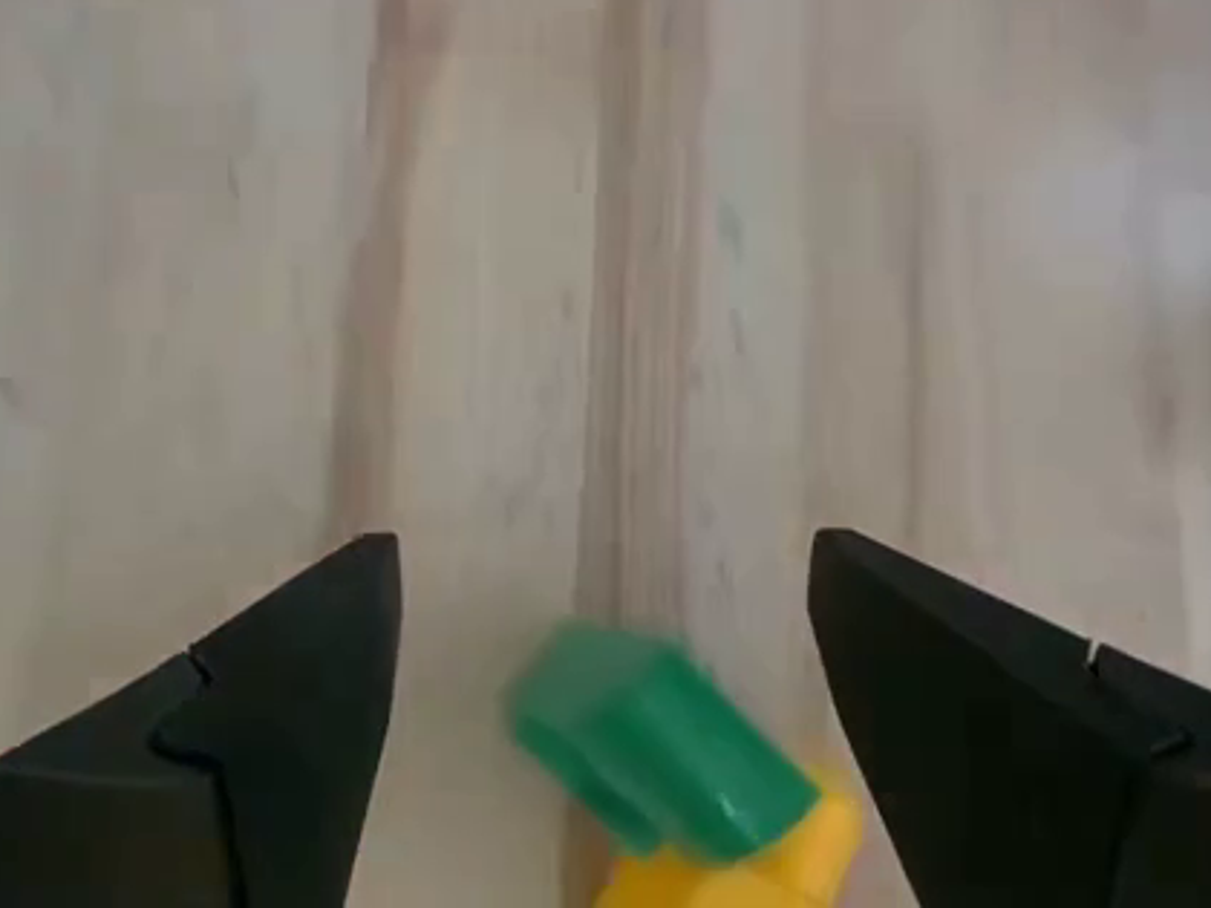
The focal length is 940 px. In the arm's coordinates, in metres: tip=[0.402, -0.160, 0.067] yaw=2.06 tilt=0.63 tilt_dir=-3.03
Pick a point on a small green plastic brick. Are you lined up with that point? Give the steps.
Small green plastic brick: pixel (655, 742)
Spot straight below the gripper: (472, 584)
Error right in the image ~ 0.017 m
Error up in the image ~ -0.024 m
Image right, in the arm's axes = (cos(yaw), sin(yaw)) = (cos(2.06), sin(2.06)) = (-0.470, 0.883)
Image up, in the arm's axes = (-sin(yaw), cos(yaw)) = (-0.883, -0.470)
Move = error right * image right + error up * image up = 0.017 * (-0.470, 0.883) + (-0.024) * (-0.883, -0.470) = (0.013, 0.026) m
New position = tip + move = (0.402, -0.160) + (0.013, 0.026) = (0.415, -0.134) m
Length of the move = sqrt(0.013**2 + 0.026**2) = 0.029 m
Lined up (within 0.02 m)? 0.029 >= 0.02, so no
